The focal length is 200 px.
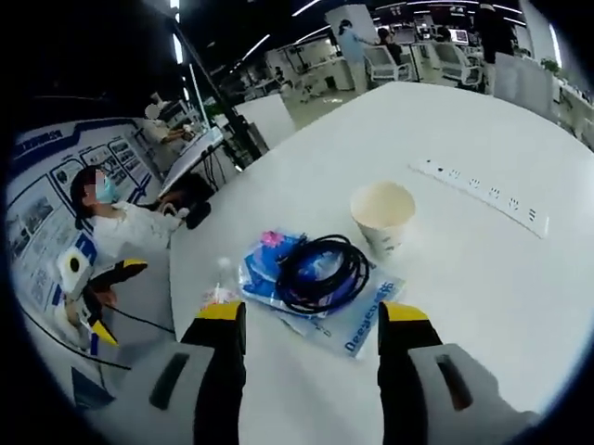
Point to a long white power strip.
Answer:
[483,193]

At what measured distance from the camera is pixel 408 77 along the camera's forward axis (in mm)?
2056

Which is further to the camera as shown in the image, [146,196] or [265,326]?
[146,196]

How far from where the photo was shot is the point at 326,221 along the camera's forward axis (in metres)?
0.326

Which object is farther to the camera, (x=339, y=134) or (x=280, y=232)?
(x=339, y=134)

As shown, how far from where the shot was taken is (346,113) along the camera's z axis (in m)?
0.621

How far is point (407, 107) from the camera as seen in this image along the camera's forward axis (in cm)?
50.2

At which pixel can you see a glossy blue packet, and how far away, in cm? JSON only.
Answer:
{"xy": [345, 321], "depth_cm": 19.7}

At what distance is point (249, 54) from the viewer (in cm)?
365.8

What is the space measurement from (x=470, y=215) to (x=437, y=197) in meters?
0.063

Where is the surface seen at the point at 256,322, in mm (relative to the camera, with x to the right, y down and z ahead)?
(-74, 154, 247)

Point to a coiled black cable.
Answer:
(318,271)

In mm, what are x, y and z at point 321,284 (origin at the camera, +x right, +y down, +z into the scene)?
(15, 73, 200)

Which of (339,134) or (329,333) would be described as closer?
(329,333)

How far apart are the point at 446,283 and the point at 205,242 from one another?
1.607ft

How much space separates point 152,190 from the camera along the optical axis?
118.03 inches

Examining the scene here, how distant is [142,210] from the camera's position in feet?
2.407

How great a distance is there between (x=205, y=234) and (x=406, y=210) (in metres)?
0.464

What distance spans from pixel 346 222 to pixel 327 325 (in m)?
0.161

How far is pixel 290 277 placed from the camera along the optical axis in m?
0.241
